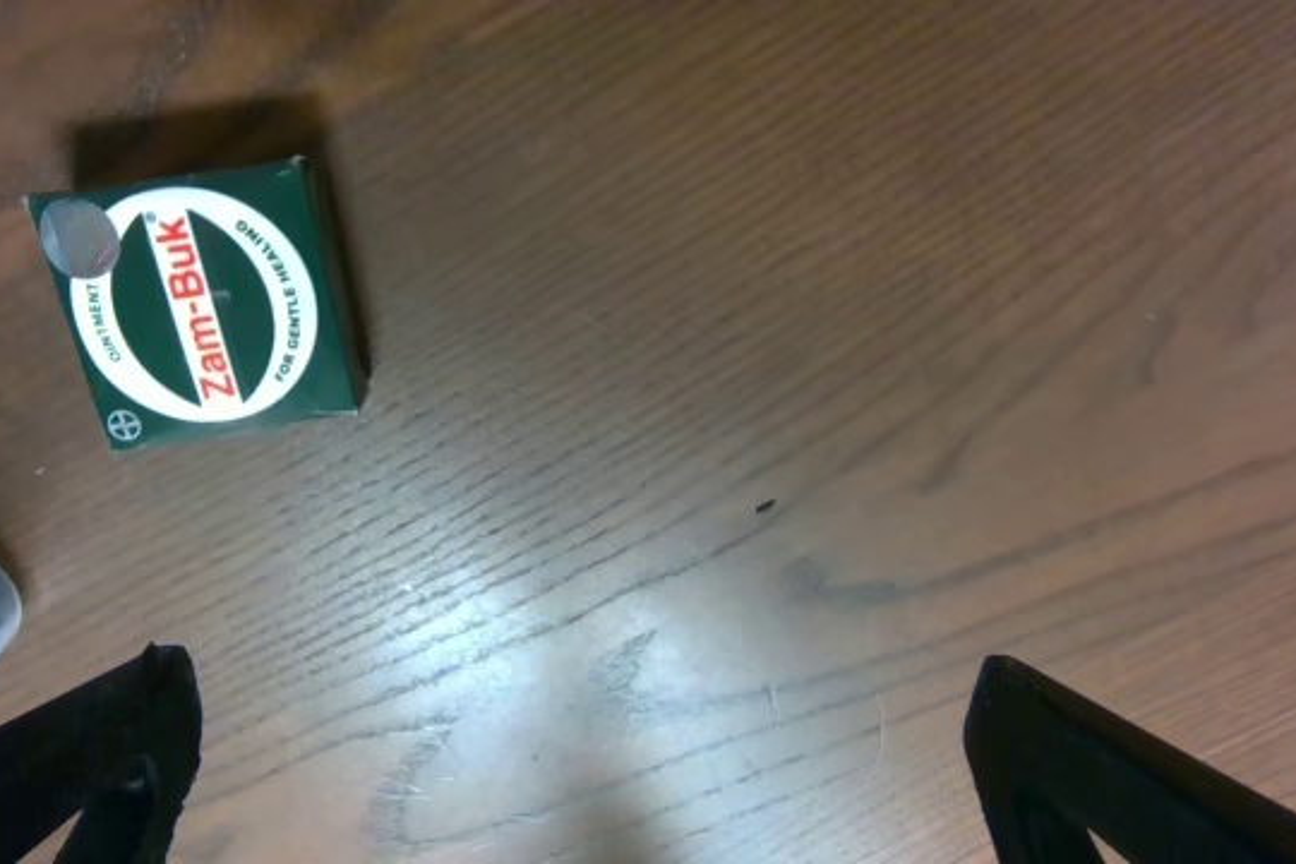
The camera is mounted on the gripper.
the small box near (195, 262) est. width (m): 0.06
